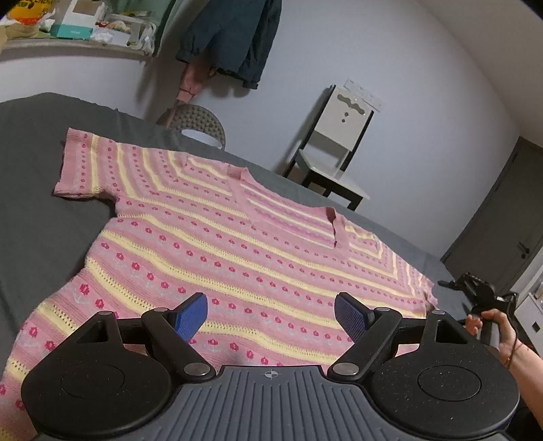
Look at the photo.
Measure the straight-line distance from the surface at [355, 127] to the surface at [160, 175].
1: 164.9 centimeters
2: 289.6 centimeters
1: 164.9 centimeters
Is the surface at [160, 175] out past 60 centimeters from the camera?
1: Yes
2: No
2: No
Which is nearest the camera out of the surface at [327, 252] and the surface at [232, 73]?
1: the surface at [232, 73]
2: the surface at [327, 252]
2: the surface at [327, 252]
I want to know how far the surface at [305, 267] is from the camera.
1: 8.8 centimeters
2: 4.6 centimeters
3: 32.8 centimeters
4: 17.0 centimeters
3: 32.8 centimeters
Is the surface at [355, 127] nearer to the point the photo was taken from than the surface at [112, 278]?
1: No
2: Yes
1: No
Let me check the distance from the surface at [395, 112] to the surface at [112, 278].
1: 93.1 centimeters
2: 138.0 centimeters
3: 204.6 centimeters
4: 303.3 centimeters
3: 204.6 centimeters
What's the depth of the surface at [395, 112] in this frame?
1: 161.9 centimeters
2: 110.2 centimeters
1: 161.9 centimeters
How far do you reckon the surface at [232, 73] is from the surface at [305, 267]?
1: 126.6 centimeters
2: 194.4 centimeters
1: 126.6 centimeters
